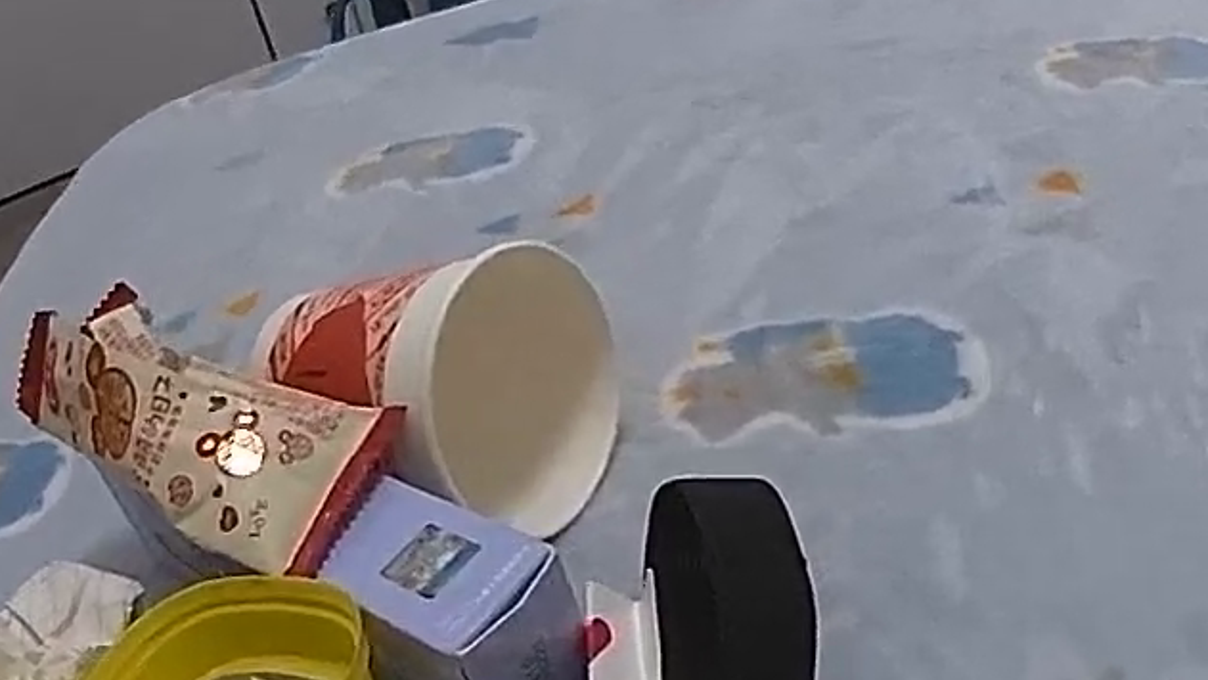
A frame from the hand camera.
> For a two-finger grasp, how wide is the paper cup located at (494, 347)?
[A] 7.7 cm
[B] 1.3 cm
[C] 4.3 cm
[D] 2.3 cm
A
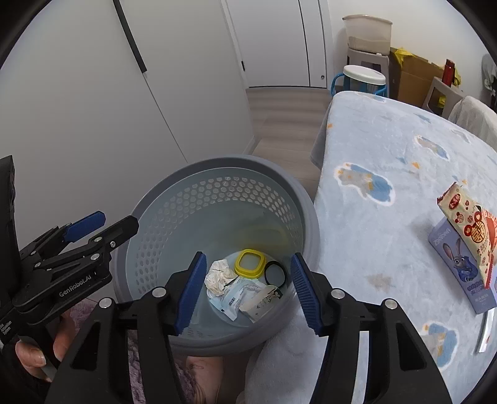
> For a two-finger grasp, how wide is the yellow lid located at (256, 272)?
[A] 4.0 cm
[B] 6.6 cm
B
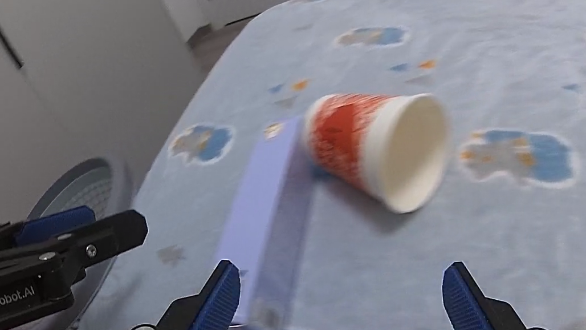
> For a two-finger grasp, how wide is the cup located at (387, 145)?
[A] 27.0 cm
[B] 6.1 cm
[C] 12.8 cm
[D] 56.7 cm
B
